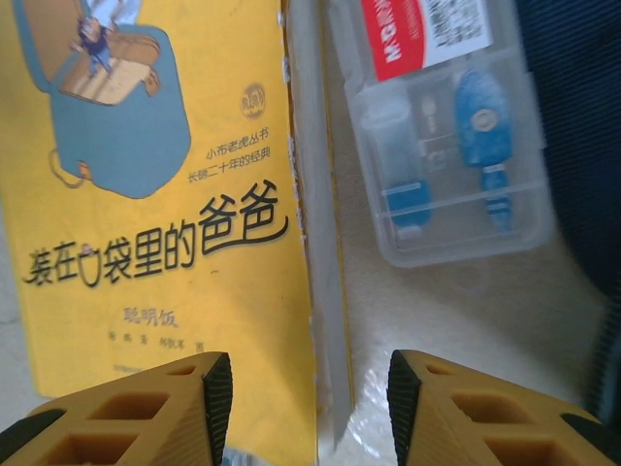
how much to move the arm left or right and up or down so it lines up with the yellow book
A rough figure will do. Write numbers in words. two inches left, one inch up
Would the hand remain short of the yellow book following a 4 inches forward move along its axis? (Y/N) N
